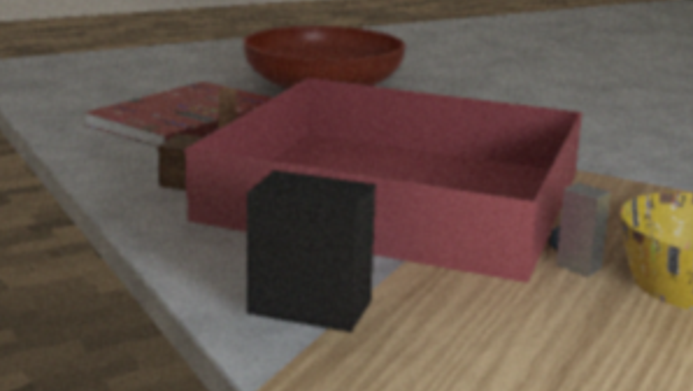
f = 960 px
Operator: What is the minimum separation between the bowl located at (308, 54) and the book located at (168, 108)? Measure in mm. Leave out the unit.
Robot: 36
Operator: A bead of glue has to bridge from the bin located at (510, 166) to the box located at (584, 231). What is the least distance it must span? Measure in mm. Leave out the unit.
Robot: 16
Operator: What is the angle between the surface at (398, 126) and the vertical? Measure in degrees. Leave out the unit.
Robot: 0
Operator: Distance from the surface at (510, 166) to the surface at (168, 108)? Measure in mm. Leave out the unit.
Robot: 414
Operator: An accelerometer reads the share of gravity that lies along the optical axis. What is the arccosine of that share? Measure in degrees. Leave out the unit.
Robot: 69
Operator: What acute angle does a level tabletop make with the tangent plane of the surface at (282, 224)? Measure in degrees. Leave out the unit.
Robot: 90
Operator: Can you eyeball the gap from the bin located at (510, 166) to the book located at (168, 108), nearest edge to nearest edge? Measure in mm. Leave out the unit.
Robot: 90
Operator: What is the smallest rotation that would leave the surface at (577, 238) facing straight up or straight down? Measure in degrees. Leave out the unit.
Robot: 90
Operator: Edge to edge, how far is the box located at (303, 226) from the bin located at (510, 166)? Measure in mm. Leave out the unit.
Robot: 81
